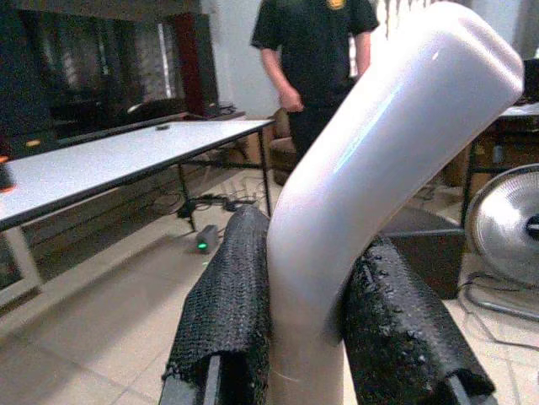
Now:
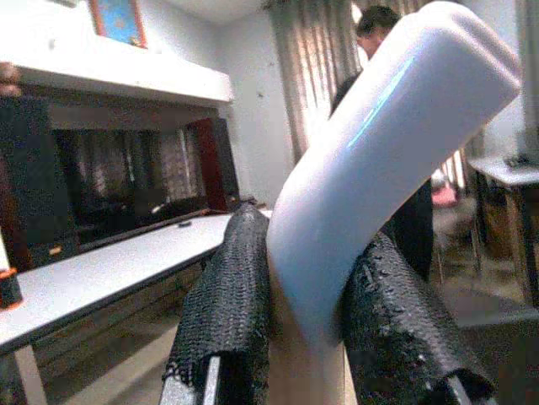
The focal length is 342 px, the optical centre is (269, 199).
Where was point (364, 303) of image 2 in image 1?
on the gripper
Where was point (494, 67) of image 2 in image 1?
on the gripper
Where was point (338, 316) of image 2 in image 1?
on the gripper
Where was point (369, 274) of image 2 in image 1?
on the gripper
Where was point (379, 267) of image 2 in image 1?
on the gripper
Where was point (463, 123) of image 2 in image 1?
on the gripper
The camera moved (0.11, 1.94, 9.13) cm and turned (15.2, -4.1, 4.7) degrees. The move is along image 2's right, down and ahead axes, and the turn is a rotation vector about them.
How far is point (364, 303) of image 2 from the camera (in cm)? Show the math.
In image 1: it moves with the camera, so can't triangulate
Depth ≈ 6.4 cm
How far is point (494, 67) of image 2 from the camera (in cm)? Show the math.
In image 1: it moves with the camera, so can't triangulate
Depth ≈ 6.4 cm
